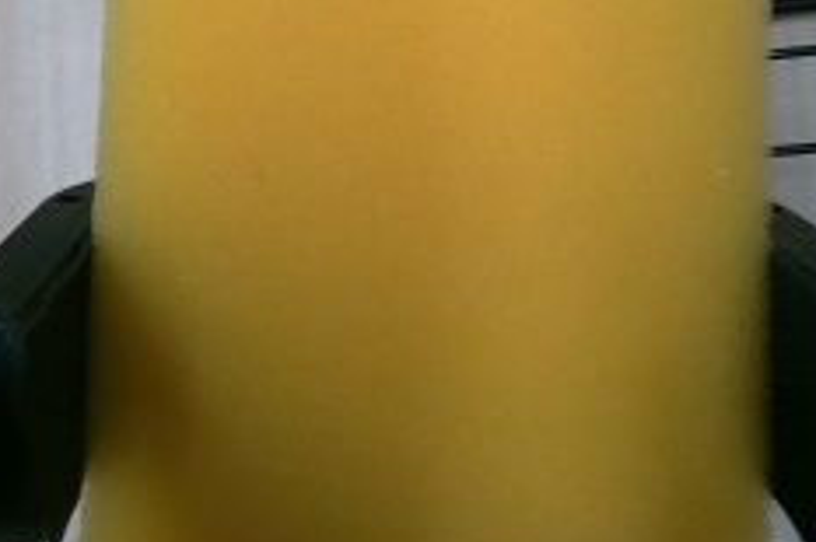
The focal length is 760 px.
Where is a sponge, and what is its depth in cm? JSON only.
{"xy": [429, 180], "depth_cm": 7.2}
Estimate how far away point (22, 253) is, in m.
0.074
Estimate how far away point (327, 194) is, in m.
0.072
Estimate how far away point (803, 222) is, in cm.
8.1
